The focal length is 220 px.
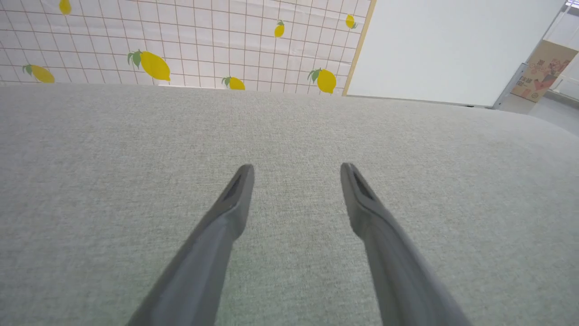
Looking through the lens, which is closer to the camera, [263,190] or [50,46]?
[263,190]

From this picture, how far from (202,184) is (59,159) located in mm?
105

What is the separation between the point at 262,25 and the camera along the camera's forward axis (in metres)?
0.674

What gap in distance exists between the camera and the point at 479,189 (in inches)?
7.58

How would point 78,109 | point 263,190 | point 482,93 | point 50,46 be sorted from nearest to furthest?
1. point 263,190
2. point 78,109
3. point 50,46
4. point 482,93

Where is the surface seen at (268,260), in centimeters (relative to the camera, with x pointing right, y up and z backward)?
(-1.1, -5.7, -11.7)

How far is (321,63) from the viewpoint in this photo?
0.785 metres

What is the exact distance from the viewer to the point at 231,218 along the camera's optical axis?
0.254ft

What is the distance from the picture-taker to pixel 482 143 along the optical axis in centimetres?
27.1

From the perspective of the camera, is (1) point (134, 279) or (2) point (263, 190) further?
(2) point (263, 190)

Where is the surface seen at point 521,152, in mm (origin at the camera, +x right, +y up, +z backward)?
(303, 2, -272)

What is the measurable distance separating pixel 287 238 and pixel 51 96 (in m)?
0.287

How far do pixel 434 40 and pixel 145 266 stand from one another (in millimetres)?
1307

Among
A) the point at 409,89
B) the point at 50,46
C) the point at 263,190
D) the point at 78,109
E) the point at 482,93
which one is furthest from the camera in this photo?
the point at 482,93

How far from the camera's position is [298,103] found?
287mm

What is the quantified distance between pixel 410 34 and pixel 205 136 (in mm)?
1115

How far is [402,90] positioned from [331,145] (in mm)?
1135

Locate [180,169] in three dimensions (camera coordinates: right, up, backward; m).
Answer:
(-0.077, -0.011, -0.157)

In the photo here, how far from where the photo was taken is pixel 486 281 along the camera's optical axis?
0.126 metres

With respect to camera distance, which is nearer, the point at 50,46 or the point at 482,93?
the point at 50,46

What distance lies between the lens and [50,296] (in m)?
0.089

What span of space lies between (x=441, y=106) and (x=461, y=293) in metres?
0.355

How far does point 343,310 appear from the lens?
0.341 feet
